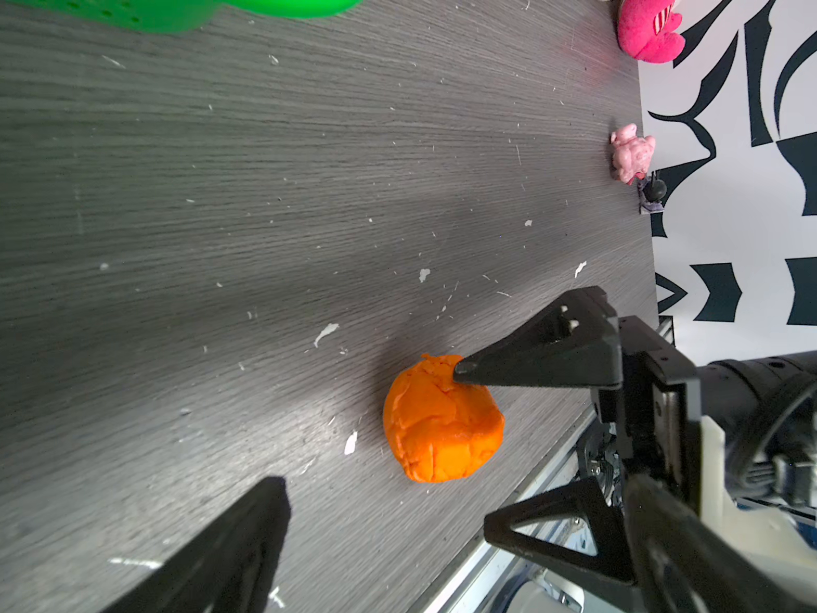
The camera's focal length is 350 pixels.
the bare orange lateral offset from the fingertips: left by 0.1 in
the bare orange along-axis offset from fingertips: 2.5 in
